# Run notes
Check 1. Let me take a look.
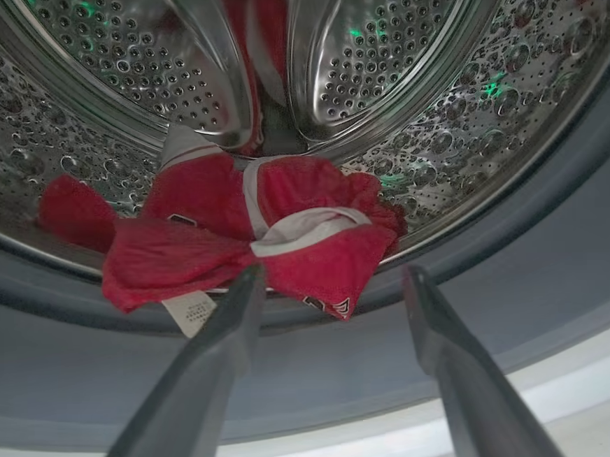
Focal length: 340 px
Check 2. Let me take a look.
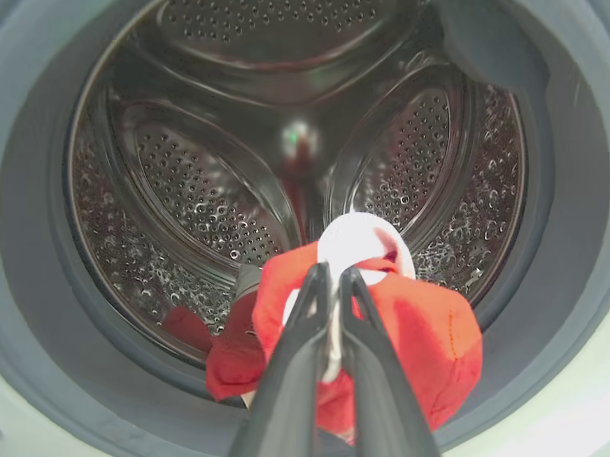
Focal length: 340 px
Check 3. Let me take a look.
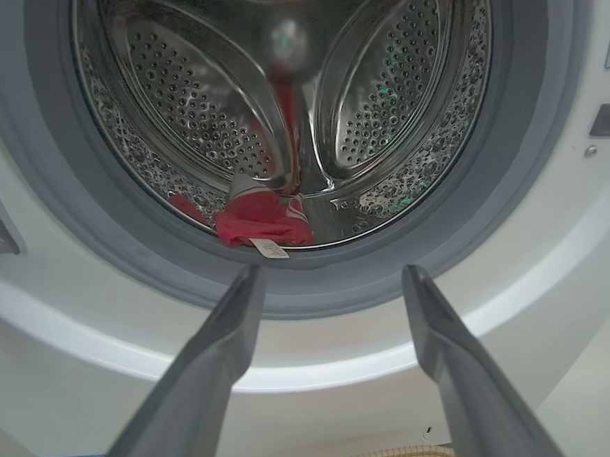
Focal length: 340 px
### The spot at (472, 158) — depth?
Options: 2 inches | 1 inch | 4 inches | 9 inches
9 inches

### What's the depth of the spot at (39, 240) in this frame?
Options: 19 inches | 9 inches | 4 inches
9 inches

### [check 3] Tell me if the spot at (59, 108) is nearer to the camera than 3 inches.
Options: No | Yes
No

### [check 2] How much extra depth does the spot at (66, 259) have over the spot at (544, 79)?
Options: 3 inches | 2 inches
3 inches

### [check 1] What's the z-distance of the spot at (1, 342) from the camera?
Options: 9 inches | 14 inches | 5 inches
5 inches

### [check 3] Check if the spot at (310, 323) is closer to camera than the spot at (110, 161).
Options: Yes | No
No

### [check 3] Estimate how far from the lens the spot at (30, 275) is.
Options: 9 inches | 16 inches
9 inches

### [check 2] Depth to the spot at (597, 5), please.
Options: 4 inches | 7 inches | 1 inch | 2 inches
4 inches

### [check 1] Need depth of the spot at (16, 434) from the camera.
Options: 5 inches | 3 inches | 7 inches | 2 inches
5 inches

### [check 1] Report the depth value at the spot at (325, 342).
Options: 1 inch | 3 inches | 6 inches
6 inches

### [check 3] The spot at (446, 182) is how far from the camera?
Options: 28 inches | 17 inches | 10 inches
10 inches

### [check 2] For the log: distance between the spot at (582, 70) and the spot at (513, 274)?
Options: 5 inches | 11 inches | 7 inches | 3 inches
5 inches

